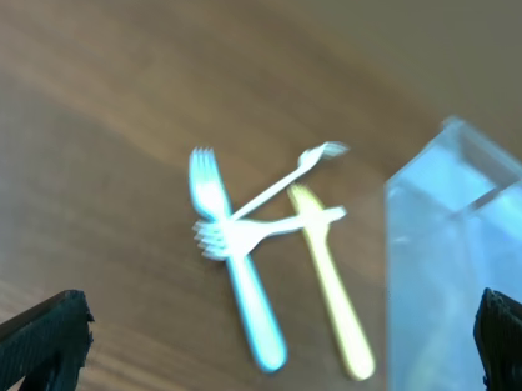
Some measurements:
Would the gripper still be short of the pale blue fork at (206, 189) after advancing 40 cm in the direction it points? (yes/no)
no
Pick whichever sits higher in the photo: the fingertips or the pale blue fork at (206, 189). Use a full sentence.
In the photo, the pale blue fork at (206, 189) appears higher than the fingertips.
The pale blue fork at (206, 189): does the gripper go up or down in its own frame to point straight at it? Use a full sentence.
In gripper coordinates, the vertical direction toward the pale blue fork at (206, 189) is down.
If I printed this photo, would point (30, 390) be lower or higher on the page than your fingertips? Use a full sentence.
Point (30, 390) is lower in the photo.
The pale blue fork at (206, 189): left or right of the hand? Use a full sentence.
To bring the tool in line with the pale blue fork at (206, 189), nudge it left.
